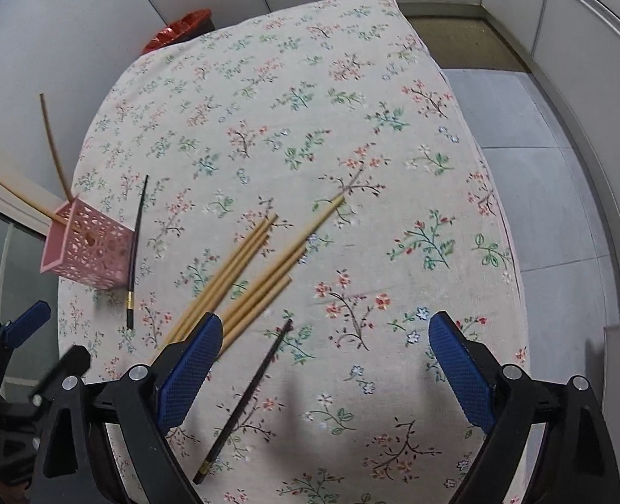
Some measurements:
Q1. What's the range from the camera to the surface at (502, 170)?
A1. 484 millimetres

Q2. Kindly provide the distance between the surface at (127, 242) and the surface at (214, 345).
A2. 252 millimetres

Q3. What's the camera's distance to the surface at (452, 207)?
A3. 189 millimetres

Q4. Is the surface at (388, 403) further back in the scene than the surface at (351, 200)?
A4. No

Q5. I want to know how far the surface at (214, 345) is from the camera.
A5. 104 millimetres

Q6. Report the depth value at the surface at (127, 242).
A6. 276 millimetres

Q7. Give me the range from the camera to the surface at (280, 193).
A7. 241 millimetres

